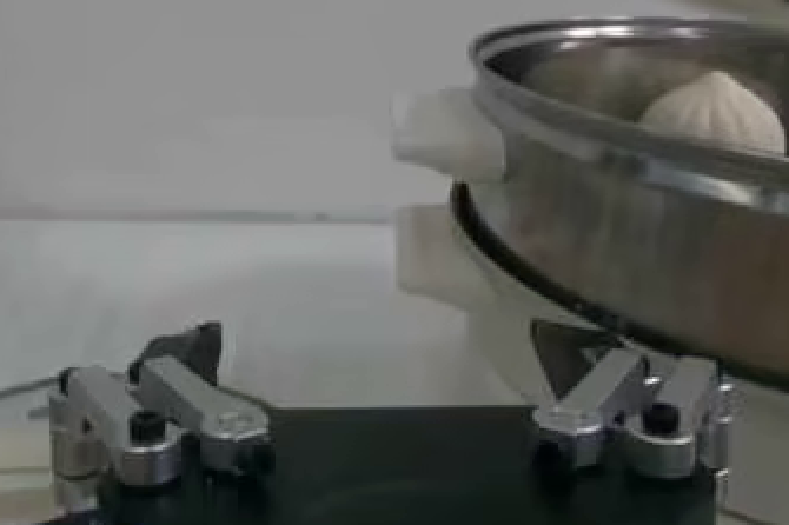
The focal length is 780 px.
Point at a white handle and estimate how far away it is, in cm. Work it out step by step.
Location: (451, 137)
Edge pixels: (394, 135), (500, 135)
Size in pixels = 500 − 394 = 106 px
Real size ≈ 4.3 cm
Depth = focal length × real size ÷ size in pixels = 780 × 4.3 ÷ 106 = 31.6 cm
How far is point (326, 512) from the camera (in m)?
0.139
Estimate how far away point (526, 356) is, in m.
0.309
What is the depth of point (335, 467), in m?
0.153
